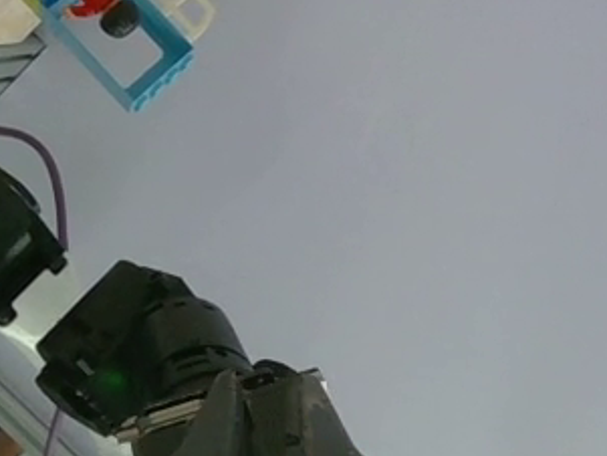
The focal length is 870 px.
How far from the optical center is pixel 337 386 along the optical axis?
873 mm

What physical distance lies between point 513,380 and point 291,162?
0.309 metres

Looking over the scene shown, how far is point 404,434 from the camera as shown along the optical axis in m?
0.885

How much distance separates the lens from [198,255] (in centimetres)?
85.7

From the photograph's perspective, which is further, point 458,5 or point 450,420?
point 450,420

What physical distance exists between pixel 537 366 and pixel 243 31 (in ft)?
1.414

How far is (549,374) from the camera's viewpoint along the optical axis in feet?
2.842

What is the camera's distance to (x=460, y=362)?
868 millimetres

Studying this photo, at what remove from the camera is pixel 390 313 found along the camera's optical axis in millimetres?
861

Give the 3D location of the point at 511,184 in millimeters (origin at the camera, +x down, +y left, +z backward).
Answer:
(-40, -194, -832)

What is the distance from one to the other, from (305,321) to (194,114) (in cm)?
22.9

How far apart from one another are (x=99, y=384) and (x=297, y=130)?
44.8cm

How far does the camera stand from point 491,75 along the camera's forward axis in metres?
0.813

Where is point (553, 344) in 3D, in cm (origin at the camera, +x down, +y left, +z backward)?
(11.5, -24.5, -86.0)

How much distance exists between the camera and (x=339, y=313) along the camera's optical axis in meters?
0.864

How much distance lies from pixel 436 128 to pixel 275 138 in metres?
0.151

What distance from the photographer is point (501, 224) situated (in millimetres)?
839

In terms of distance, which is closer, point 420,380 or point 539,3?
point 539,3

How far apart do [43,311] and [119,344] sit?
0.122 m

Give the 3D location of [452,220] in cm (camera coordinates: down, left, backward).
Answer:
(-0.6, -14.1, -84.0)
